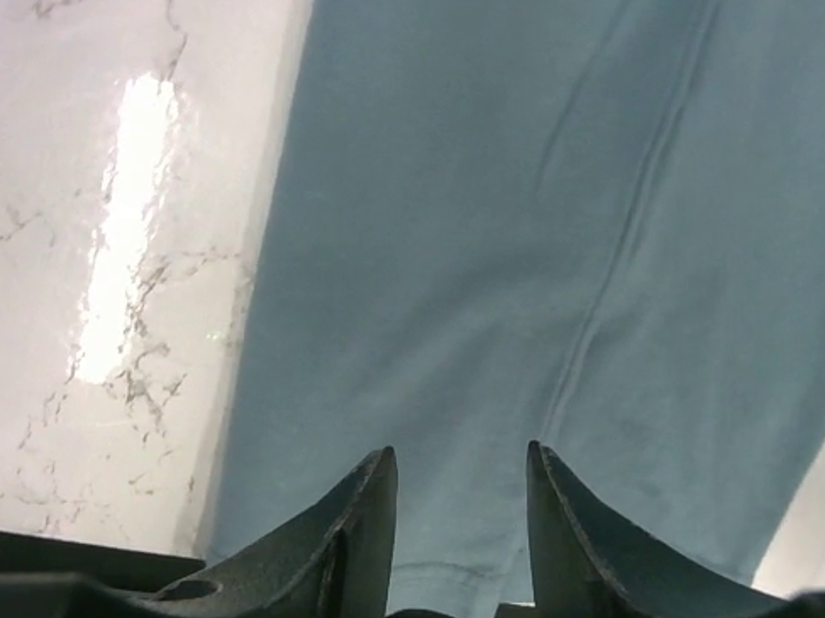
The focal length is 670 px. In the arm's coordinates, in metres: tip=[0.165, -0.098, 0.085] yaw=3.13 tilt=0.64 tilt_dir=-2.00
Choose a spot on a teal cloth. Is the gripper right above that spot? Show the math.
Teal cloth: at (615, 219)
Where the gripper would land: (391, 370)
Gap right in the image: about 0.078 m
Gap up in the image: about 0.048 m
Image right, in the arm's axes = (cos(yaw), sin(yaw)) = (cos(3.13), sin(3.13)) = (-1.000, 0.012)
Image up, in the arm's axes = (-sin(yaw), cos(yaw)) = (-0.012, -1.000)
Move = gap right * image right + gap up * image up = 0.078 * (-1.000, 0.012) + 0.048 * (-0.012, -1.000) = (-0.079, -0.047) m
Goal = tip + move = (0.165, -0.098) + (-0.079, -0.047) = (0.086, -0.145) m
Distance to move = sqrt((-0.079)^2 + (-0.047)^2) = 0.092 m
Lined up (within 0.02 m)? 0.092 >= 0.02, so no
